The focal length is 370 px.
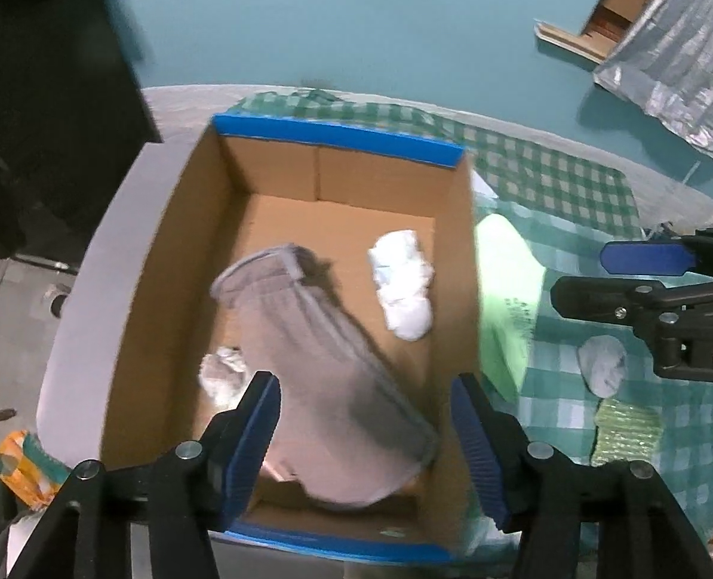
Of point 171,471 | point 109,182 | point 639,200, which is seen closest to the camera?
point 171,471

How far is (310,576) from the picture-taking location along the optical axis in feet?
2.406

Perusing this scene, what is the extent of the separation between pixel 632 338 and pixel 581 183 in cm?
69.4

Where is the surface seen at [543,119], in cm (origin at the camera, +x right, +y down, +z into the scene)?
(49.9, -45.6, 81.2)

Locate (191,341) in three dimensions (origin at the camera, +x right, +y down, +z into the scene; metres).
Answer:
(-0.150, 0.048, 0.307)

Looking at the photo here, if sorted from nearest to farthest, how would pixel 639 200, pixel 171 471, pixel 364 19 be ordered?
pixel 171 471, pixel 364 19, pixel 639 200

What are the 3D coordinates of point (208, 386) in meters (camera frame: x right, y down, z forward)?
(-0.111, 0.072, 0.250)

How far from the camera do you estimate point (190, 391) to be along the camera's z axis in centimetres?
29.0

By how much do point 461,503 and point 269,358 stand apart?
158 millimetres

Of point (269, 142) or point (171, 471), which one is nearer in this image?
point (171, 471)

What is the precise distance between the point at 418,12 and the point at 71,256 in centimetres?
108.7

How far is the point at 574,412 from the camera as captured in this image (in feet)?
1.020

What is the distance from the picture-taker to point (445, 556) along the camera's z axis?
0.166 meters

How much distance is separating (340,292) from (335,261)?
33 mm

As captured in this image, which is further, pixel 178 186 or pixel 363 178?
pixel 363 178

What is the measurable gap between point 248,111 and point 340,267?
700mm

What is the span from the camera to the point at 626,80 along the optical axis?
548 millimetres

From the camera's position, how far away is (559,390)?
0.319 meters

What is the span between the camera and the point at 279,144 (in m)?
0.299

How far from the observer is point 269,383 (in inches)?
4.18

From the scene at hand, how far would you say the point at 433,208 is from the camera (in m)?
0.358

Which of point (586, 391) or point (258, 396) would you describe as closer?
point (258, 396)

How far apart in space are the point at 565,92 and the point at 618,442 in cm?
82.0
